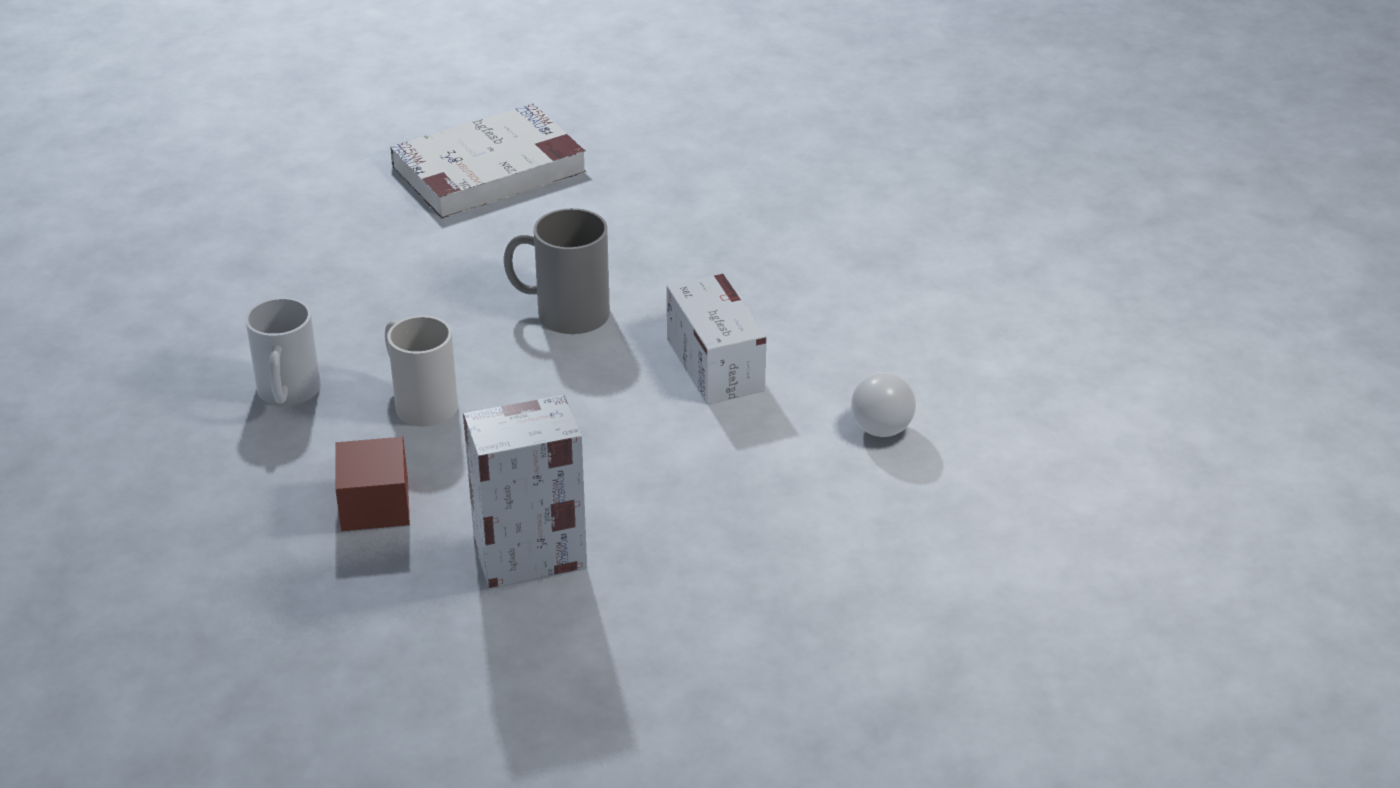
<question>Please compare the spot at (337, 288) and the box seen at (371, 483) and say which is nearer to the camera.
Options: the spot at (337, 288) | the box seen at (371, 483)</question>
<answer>the box seen at (371, 483)</answer>
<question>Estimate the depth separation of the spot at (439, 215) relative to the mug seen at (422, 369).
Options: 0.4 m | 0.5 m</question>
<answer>0.4 m</answer>
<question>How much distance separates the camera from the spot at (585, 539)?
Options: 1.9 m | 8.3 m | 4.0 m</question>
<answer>1.9 m</answer>
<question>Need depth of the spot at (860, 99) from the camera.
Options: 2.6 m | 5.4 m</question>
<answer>2.6 m</answer>
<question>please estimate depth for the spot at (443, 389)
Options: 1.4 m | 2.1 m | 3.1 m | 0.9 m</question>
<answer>2.1 m</answer>
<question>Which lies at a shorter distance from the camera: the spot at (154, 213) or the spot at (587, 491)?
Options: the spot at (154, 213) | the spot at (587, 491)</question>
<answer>the spot at (587, 491)</answer>
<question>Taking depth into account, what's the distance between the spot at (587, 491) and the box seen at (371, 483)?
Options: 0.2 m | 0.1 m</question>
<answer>0.2 m</answer>
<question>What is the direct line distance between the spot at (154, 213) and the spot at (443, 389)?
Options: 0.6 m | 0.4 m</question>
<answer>0.6 m</answer>
